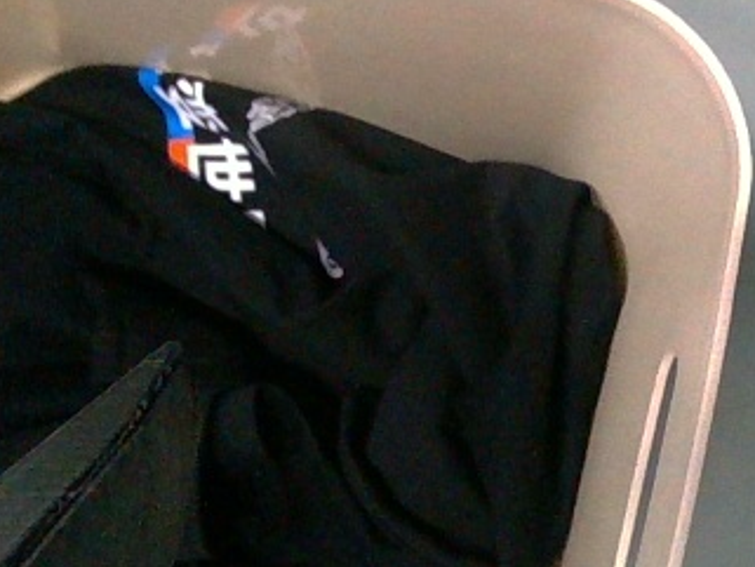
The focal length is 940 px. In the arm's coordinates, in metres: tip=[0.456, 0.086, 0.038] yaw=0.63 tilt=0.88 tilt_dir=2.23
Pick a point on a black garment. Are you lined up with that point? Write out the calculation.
Black garment: at (391, 309)
Spot straight below the gripper: (518, 456)
Offset right in the picture ≈ -0.049 m
Offset up in the picture ≈ 0.055 m
Picture right, in the arm's axes = (cos(yaw), sin(yaw)) = (cos(0.63), sin(0.63)) = (0.808, 0.589)
Picture up, in the arm's axes = (-sin(yaw), cos(yaw)) = (-0.589, 0.808)
Move = offset right × picture right + offset up × picture up = -0.049 × (0.808, 0.589) + 0.055 × (-0.589, 0.808) = (-0.072, 0.016) m
New position = tip + move = (0.456, 0.086) + (-0.072, 0.016) = (0.384, 0.102) m
Length of the move = √((-0.072)² + 0.016²) = 0.074 m
Lined up (within 0.02 m)? 0.074 ≥ 0.02, so no
